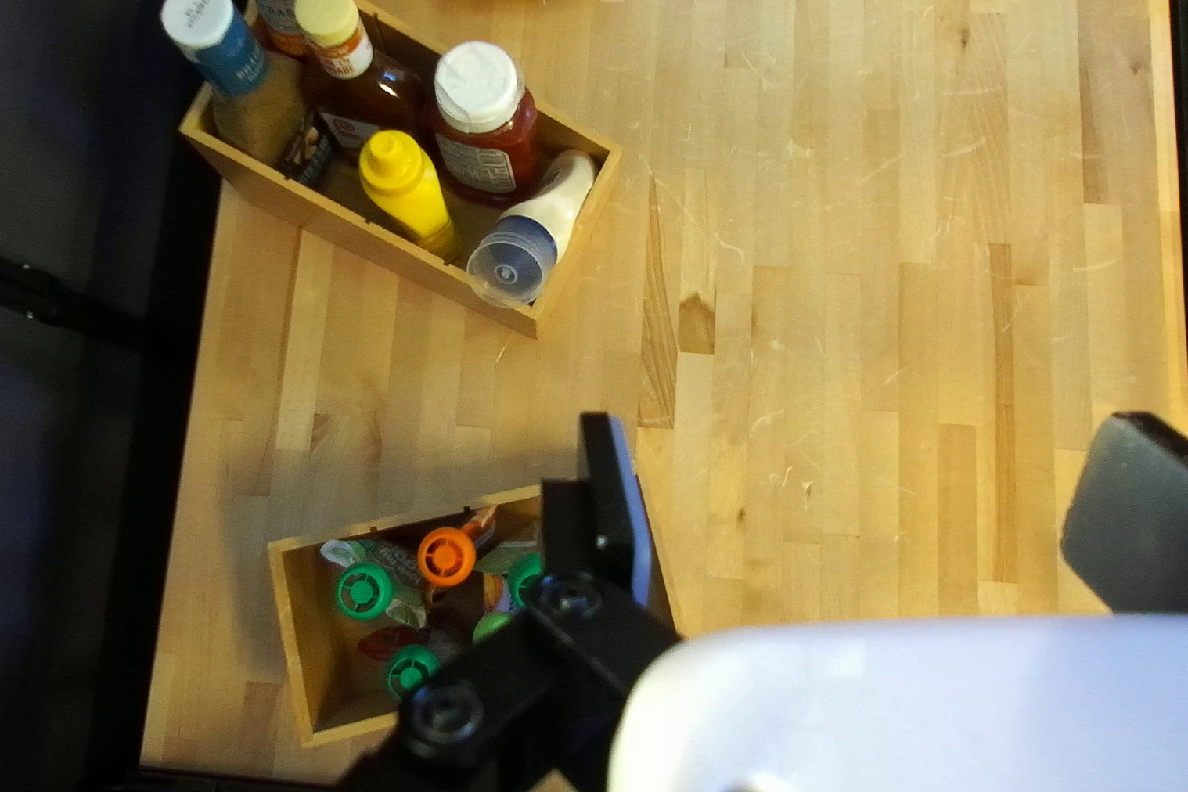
Reading the picture downward from its upper edge, which comes last, the orange cap seen at column 448, row 552 or the yellow bottle seen at column 401, row 182? the orange cap
Would nudging the camera leftward bring the yellow bottle seen at column 401, row 182 closer to the middle of the view? yes
